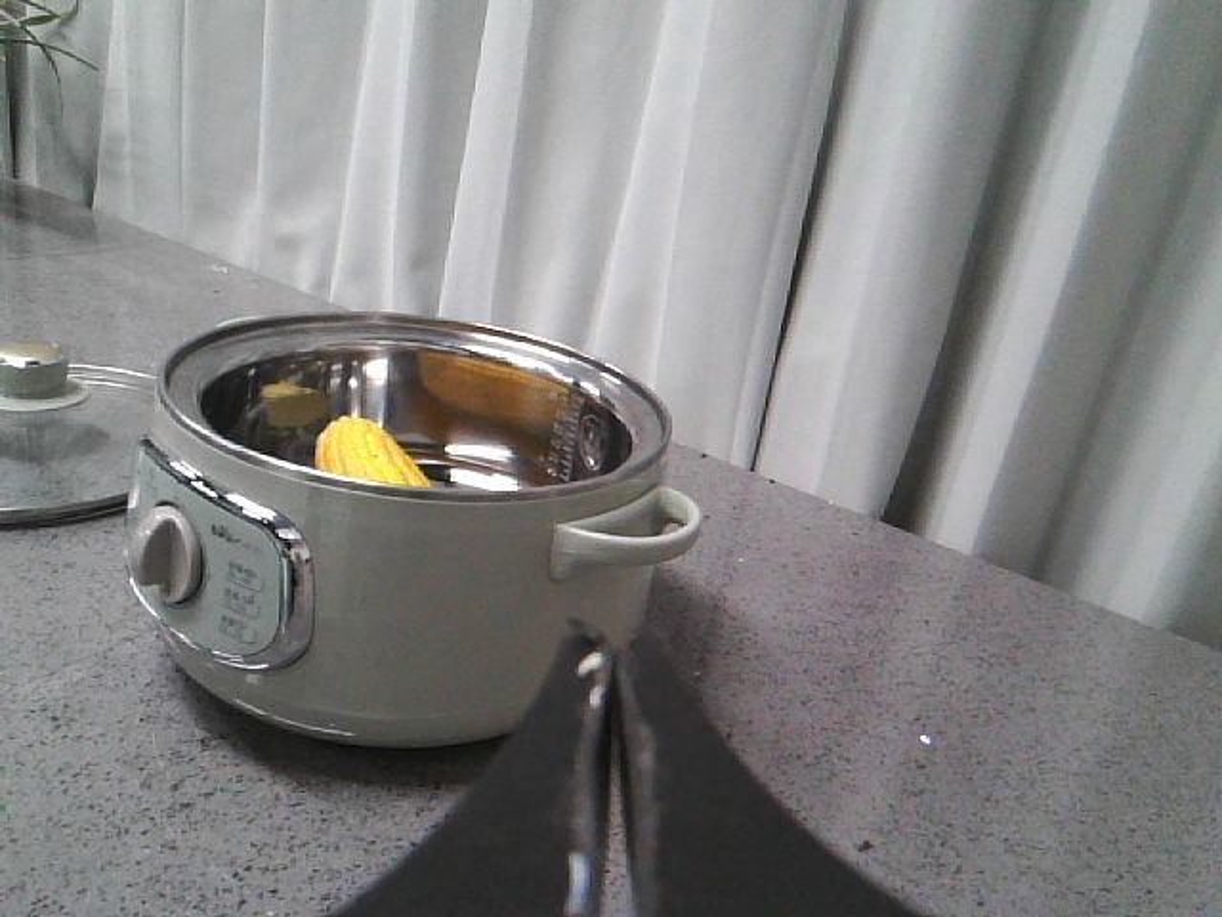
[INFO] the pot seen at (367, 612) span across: 22.3 cm
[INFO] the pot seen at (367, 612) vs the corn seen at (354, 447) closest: the pot
